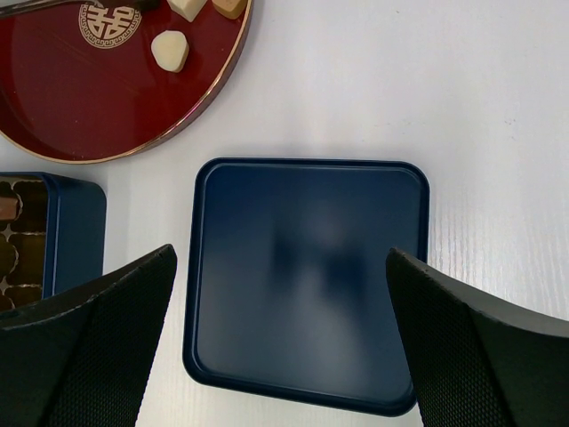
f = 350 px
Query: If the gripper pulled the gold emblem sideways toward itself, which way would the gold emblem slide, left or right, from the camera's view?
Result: Right.
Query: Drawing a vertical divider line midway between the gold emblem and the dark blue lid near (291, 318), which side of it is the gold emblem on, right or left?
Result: Left.
